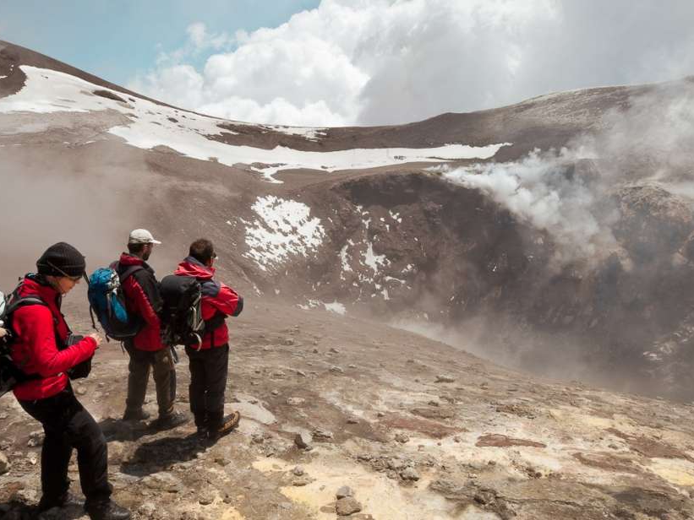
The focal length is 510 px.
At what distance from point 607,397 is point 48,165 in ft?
81.6

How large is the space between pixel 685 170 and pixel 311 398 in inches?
1248

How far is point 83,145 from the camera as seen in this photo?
2832cm

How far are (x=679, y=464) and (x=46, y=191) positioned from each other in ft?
77.2

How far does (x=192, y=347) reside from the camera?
5.13 m

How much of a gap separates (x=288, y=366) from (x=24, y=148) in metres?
23.2

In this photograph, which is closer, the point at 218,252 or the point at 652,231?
the point at 218,252

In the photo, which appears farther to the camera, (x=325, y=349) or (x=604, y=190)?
(x=604, y=190)

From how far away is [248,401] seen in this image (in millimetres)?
7135

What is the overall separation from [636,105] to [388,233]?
84.2 feet

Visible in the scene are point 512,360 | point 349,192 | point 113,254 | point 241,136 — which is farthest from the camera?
point 241,136

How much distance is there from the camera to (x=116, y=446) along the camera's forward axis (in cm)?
535

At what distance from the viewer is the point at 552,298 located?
27.8m

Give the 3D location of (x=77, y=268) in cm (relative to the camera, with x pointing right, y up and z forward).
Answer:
(-196, -6, 370)

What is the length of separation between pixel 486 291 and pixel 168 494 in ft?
86.8

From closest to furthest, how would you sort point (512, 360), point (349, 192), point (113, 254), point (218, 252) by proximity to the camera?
1. point (113, 254)
2. point (218, 252)
3. point (512, 360)
4. point (349, 192)

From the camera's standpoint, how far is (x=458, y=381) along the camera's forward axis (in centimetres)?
1005

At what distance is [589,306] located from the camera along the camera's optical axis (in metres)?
27.0

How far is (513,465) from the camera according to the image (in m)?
5.88

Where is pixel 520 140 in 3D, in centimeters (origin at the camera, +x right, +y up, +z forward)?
(1493, 1031, 4396)

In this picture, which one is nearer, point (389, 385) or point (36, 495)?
point (36, 495)

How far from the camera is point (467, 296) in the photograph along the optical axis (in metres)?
28.9

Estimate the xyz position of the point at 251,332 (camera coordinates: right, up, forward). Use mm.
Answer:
(-2411, -1822, 12863)
